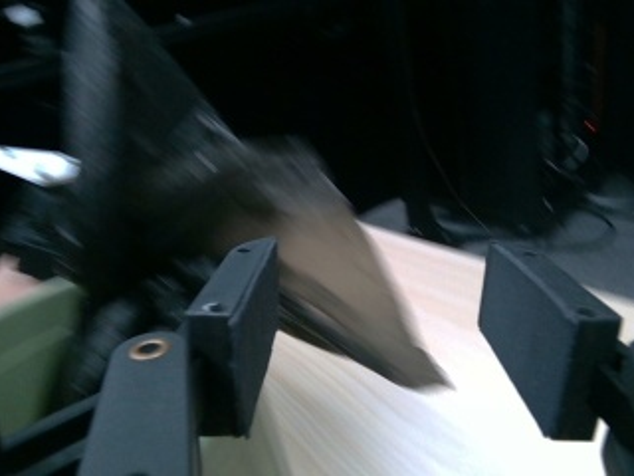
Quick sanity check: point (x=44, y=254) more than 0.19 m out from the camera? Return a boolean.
True
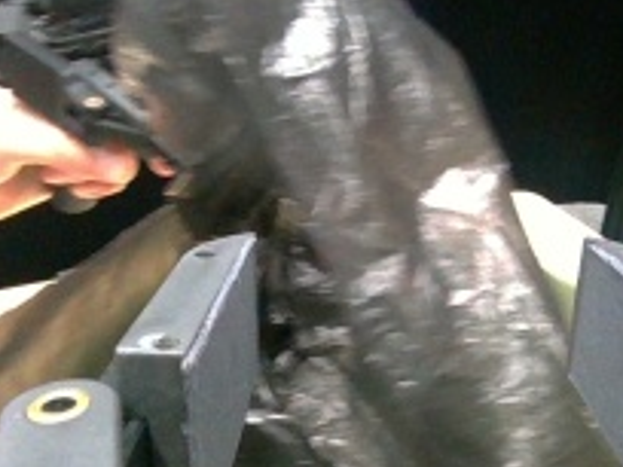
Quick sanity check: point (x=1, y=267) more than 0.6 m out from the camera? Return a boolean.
True
